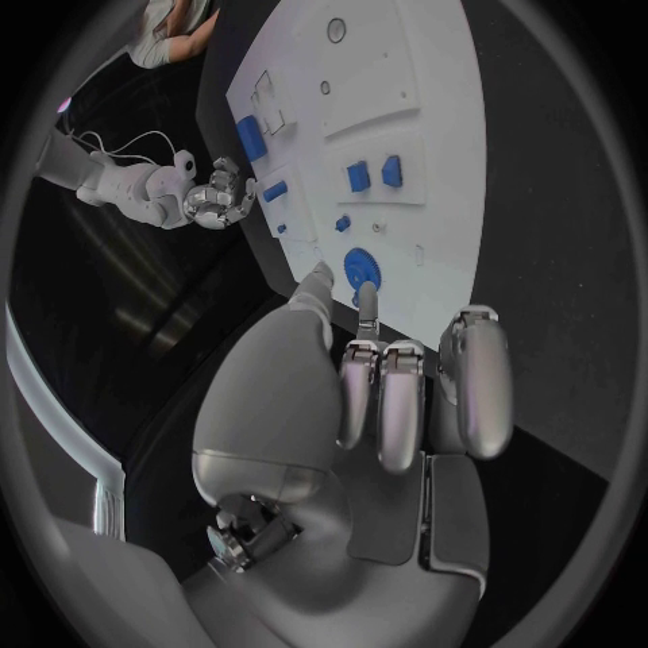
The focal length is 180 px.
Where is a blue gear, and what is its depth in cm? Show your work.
Location: (362, 265)
Edge pixels: (344, 269), (380, 269)
Span in the image = 380 - 344 = 36 px
True span: about 4.8 cm
Distance = focal length * true span / span in the image = 180 * 4.8 / 36 = 24.0 cm
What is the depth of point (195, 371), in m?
0.75
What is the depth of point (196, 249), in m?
0.58
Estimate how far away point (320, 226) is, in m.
0.26
